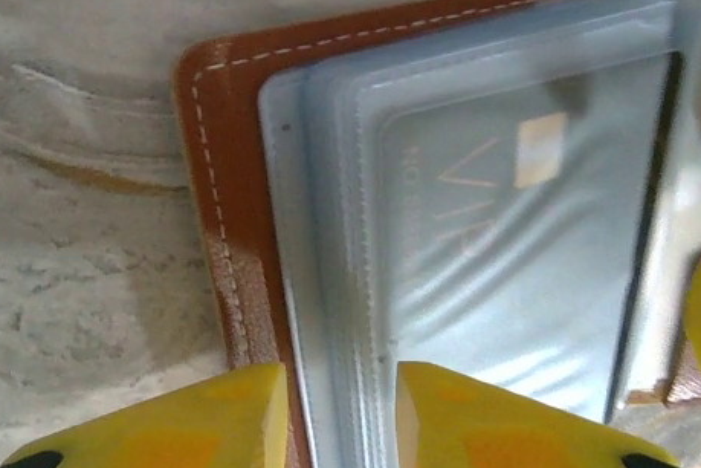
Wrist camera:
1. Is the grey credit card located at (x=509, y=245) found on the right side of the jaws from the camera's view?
Yes
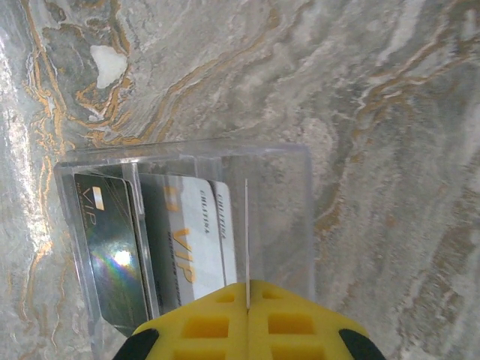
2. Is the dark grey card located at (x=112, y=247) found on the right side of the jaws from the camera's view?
No
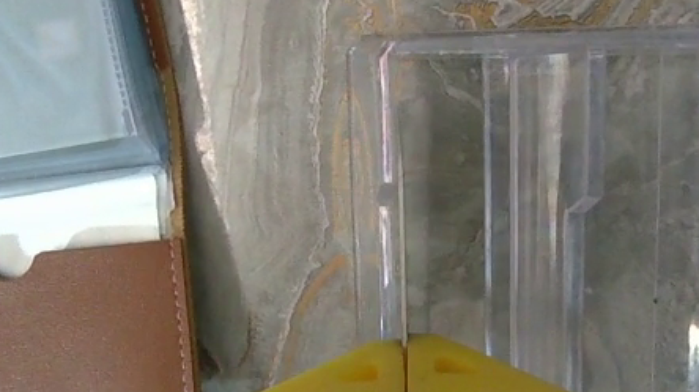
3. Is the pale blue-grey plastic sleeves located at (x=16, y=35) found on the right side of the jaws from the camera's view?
No
